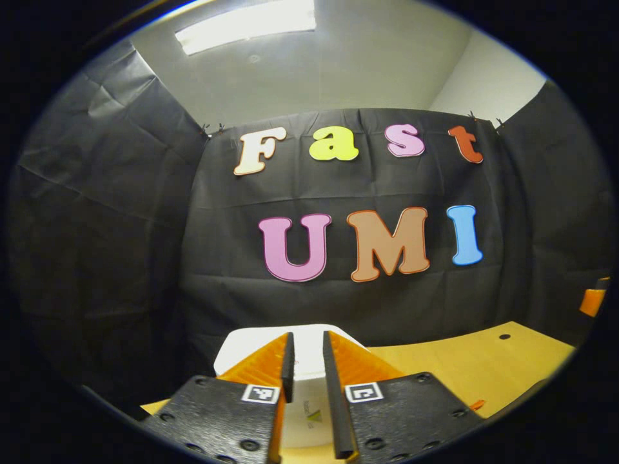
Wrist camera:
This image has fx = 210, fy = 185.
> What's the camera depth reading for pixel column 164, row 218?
Roughly 0.696 m.
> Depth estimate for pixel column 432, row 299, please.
Roughly 0.658 m.
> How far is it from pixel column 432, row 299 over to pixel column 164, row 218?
Roughly 1.154 m.
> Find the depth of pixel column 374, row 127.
Roughly 0.865 m.
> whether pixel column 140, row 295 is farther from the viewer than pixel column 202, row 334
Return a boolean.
False
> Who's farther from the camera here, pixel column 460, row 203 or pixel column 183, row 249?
Pixel column 183, row 249.
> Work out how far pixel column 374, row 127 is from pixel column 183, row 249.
Roughly 1.164 m.
